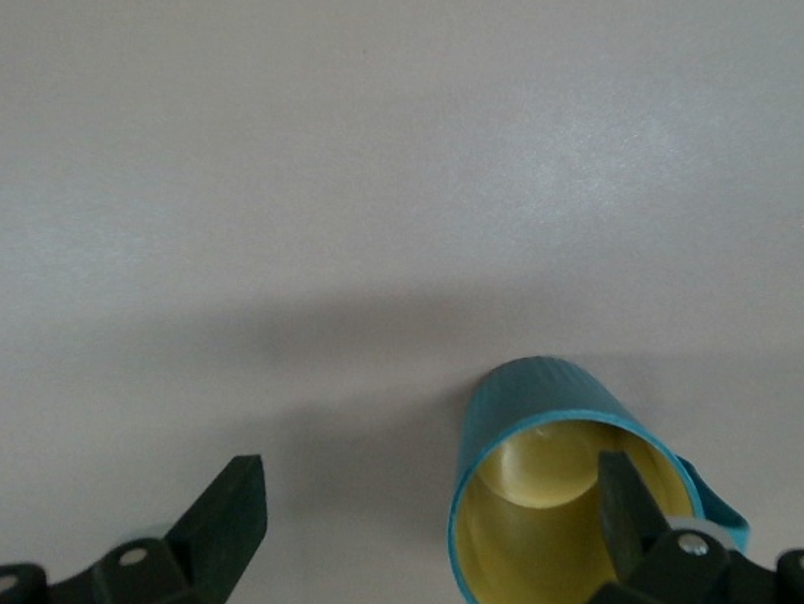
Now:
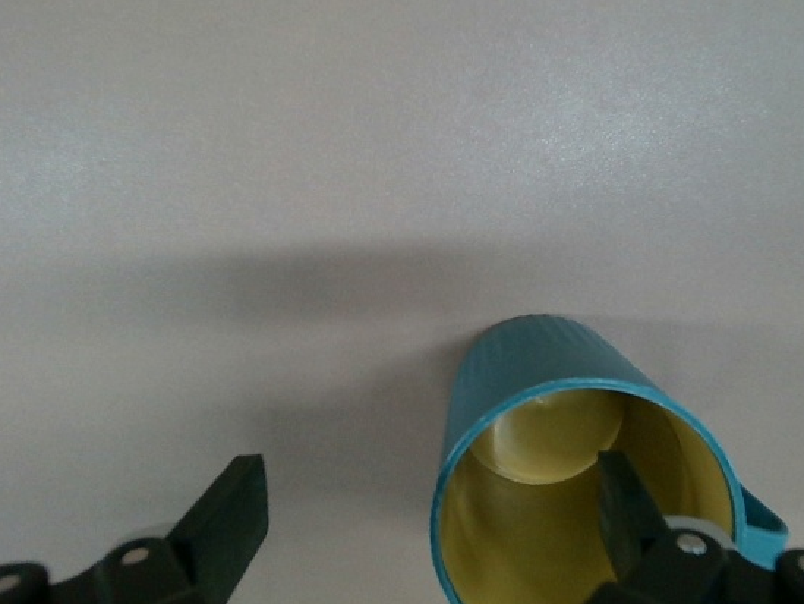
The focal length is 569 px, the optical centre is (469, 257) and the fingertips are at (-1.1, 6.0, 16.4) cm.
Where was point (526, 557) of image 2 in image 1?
[533, 569]
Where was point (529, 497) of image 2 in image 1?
[535, 519]
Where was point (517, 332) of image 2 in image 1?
[515, 371]
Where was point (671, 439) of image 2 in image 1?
[647, 458]
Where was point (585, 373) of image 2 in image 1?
[576, 405]
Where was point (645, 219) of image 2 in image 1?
[617, 266]
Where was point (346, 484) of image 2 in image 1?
[369, 515]
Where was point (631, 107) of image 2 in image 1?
[596, 174]
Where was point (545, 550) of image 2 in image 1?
[550, 561]
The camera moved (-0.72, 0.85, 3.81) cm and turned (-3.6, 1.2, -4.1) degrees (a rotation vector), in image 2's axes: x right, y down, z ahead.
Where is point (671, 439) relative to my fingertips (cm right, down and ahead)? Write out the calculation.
Same point in image 1: (647, 458)
Lens distortion: small
Corrected for the turn = (647, 458) rotated by (3.6, -1.2, 4.1) degrees = (617, 429)
Disparity in x = 617 − 671 = -54 px
Pixels from centre = 617 − 469 = 148 px
Depth = (focal length × move right − pixels from centre × move ahead) ÷ disparity = (569 × (-0.72) − 148 × 3.81) ÷ (-54) = (-409.68 − 563.88) ÷ (-54) = -973.56 ÷ (-54) = 18.0 cm
Right of the camera = (x − centre x) × depth ÷ focal length = (671 − 469) × 18.0 ÷ 569 = 6.4 cm
Down from the camera = (y − centre y) × depth ÷ focal length = (439 − 257) × 18.0 ÷ 569 = 5.8 cm
From the fingertips = (right, down, depth) − fingertips = (6.4, 5.8, 18.0) − (-1.1, 6.0, 16.4) = (7.5, -0.2, 1.6) cm
Between the fingers? no
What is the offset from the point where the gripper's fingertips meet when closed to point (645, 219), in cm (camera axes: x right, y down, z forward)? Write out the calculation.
Same point in image 1: (617, 266)
Lens distortion: small
Corrected for the turn = (617, 266) rotated by (3.6, -1.2, 4.1) degrees = (605, 240)
Disparity in x = 605 − 645 = -40 px
Pixels from centre = 605 − 469 = 136 px
Depth = (focal length × move right − pixels from centre × move ahead) ÷ disparity = (569 × (-0.72) − 136 × 3.81) ÷ (-40) = (-409.68 − 518.16) ÷ (-40) = -927.84 ÷ (-40) = 23.2 cm
Right of the camera = (x − centre x) × depth ÷ focal length = (645 − 469) × 23.2 ÷ 569 = 7.2 cm
Down from the camera = (y − centre y) × depth ÷ focal length = (219 − 257) × 23.2 ÷ 569 = -1.5 cm
From the fingertips = (right, down, depth) − fingertips = (7.2, -1.5, 23.2) − (-1.1, 6.0, 16.4) = (8.3, -7.5, 6.8) cm
Between the fingers? no
